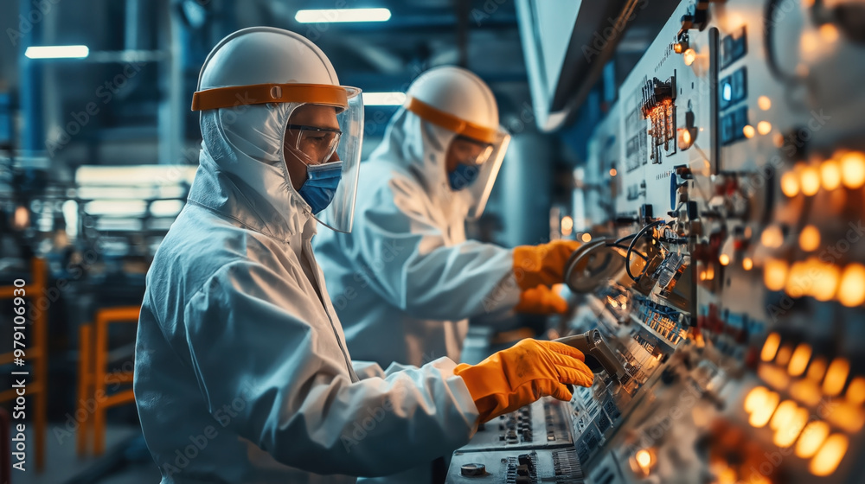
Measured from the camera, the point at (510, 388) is 1.28 meters away.
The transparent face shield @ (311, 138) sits 1.49 meters from the camera.
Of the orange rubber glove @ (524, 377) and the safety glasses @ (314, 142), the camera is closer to the orange rubber glove.
